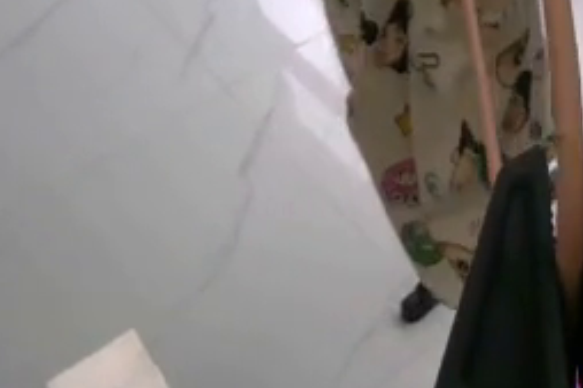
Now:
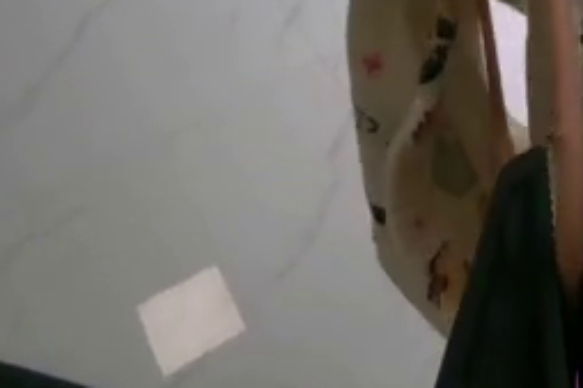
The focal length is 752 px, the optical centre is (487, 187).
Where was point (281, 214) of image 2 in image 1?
[200, 231]
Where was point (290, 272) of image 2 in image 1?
[214, 283]
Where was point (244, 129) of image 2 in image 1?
[157, 157]
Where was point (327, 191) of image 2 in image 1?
[244, 206]
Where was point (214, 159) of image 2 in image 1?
[130, 187]
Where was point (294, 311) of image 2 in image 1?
[221, 318]
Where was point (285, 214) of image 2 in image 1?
[205, 231]
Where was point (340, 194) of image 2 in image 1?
[258, 207]
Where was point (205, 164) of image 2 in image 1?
[121, 192]
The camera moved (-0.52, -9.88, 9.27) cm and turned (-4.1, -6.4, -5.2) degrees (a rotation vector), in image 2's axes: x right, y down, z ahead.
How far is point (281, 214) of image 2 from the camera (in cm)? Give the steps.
Match in image 1: (200, 231)
Lens distortion: small
Without the rotation = (200, 231) rotated by (4.1, 6.4, 5.2) degrees = (292, 155)
Disparity in y = 155 - 214 = -59 px
Pixels from centre = 155 - 187 = -32 px
Depth = (focal length × move down - pixels from centre × move ahead) / disparity = (752 × (-9.88) - (-32) × 9.27) / (-59) = (-7429.76 - (-296.64)) / (-59) = -7133.12 / (-59) = 120.9 cm
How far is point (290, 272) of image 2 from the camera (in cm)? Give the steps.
Match in image 1: (214, 283)
Lens distortion: small
Without the rotation = (214, 283) rotated by (4.1, 6.4, 5.2) degrees = (302, 206)
Disparity in y = 206 - 272 = -66 px
Pixels from centre = 206 - 187 = 19 px
Depth = (focal length × move down - pixels from centre × move ahead) / disparity = (752 × (-9.88) - 19 × 9.27) / (-66) = (-7429.76 - 176.13) / (-66) = -7605.89 / (-66) = 115.2 cm
